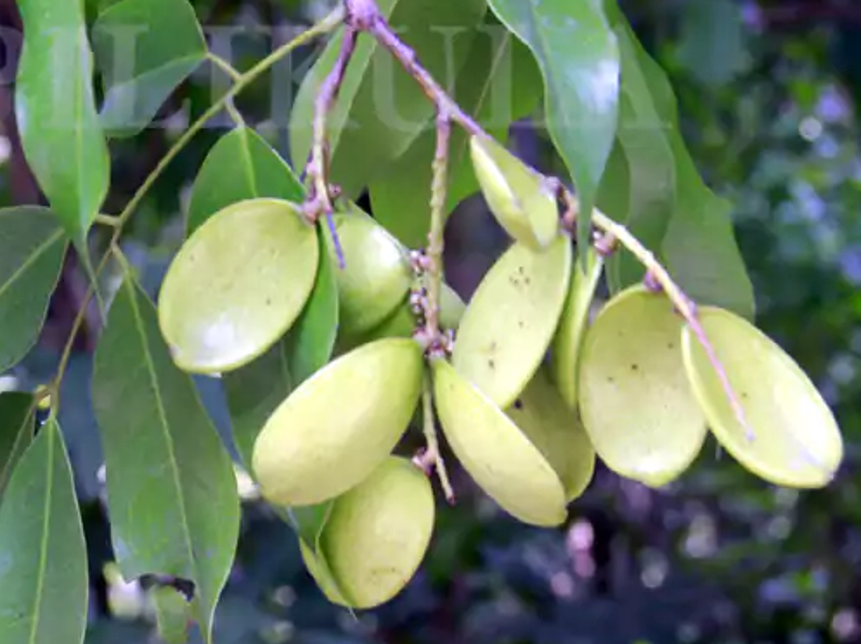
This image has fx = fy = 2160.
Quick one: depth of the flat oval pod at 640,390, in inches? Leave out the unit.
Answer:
16.0
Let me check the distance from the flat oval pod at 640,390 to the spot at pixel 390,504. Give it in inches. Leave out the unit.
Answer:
2.1
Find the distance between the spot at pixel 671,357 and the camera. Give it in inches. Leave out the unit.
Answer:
16.1
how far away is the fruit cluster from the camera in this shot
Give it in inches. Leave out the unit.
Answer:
15.8
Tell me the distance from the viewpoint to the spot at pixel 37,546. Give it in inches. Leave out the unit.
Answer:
18.0
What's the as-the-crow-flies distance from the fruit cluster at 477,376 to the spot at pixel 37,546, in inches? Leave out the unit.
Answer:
4.4
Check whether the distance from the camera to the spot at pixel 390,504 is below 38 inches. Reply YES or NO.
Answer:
YES
